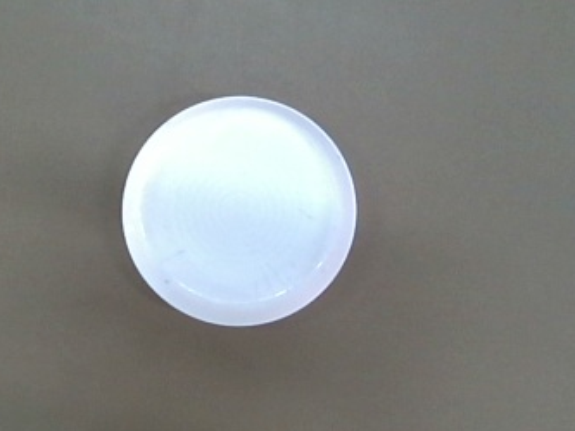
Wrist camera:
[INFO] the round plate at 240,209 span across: 18.5 cm.
